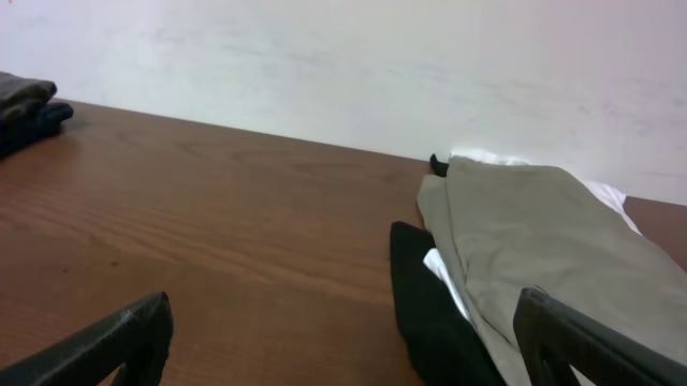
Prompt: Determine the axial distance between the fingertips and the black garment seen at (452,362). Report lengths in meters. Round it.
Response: 0.12 m

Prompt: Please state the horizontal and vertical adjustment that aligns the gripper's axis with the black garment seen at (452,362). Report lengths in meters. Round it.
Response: right by 0.09 m and down by 0.16 m

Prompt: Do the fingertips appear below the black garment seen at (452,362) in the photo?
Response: no

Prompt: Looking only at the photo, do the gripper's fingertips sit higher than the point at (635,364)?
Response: yes

